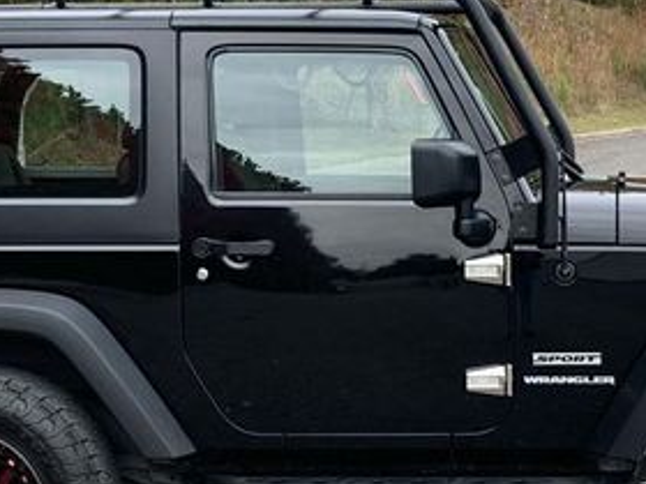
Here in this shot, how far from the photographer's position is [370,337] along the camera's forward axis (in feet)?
16.1

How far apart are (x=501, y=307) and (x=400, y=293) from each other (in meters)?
0.31

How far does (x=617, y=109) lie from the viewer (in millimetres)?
46120

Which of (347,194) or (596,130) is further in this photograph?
(596,130)

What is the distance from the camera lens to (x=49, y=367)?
513 cm

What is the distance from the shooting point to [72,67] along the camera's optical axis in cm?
508

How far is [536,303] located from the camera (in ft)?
16.0

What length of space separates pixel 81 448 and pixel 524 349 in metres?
1.35

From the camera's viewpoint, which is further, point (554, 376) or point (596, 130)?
point (596, 130)

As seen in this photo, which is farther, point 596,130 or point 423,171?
point 596,130

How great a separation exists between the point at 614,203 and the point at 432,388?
79cm

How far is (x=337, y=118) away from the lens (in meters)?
4.99

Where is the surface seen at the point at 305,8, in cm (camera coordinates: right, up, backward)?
(-5, 72, -511)

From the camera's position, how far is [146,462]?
5085 millimetres

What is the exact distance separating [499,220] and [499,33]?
727 millimetres

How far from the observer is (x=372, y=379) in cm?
494

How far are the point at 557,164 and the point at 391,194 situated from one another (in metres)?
0.50

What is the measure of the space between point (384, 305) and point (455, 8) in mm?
1132

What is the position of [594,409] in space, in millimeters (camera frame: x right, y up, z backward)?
(814, -502, -4900)

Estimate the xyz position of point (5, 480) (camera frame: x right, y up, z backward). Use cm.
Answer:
(-95, -72, -496)

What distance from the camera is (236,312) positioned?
4.96m
